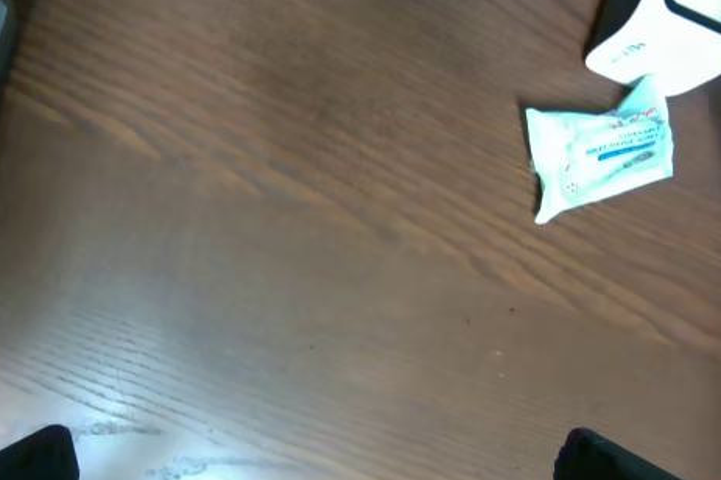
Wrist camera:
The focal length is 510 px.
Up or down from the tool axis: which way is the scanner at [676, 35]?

It's up in the gripper's frame.

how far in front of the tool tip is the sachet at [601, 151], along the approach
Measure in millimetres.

328 mm ahead.

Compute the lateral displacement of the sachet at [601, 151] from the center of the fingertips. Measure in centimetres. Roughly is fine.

About 23 cm right.

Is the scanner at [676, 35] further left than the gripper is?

No

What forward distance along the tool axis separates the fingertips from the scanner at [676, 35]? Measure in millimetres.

About 316 mm.

